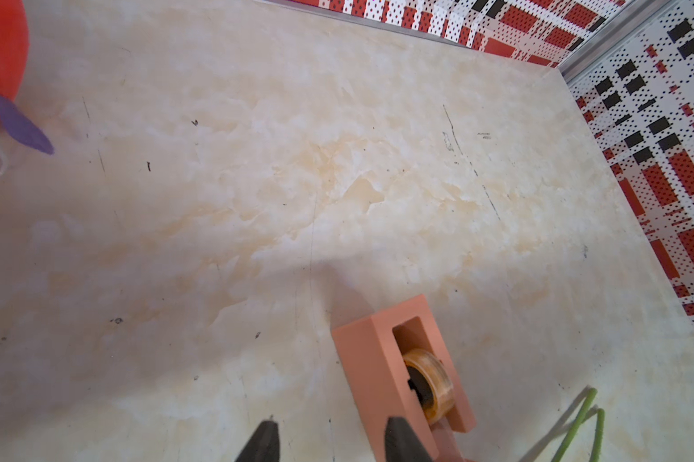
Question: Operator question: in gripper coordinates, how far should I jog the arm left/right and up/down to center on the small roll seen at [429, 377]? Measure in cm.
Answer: right: 5.3 and down: 3.8

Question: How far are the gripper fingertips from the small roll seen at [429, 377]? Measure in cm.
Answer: 8.7

